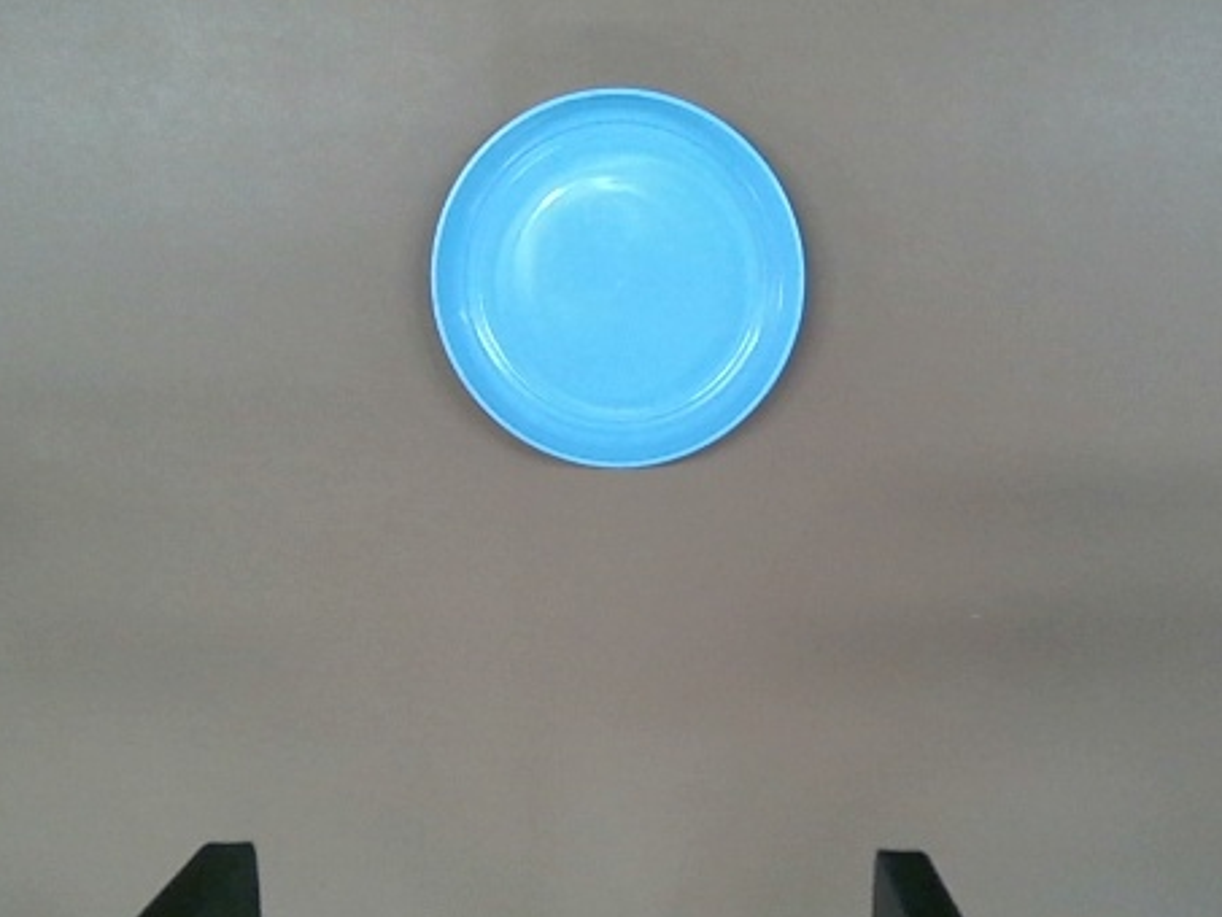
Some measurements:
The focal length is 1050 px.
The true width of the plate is 203 mm.
